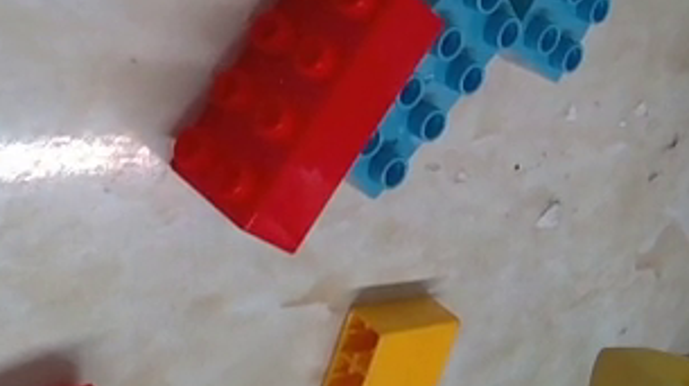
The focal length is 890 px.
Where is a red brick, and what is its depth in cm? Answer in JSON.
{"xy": [308, 95], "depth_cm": 19.5}
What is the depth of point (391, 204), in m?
0.27
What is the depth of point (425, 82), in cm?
22.7
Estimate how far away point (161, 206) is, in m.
0.21
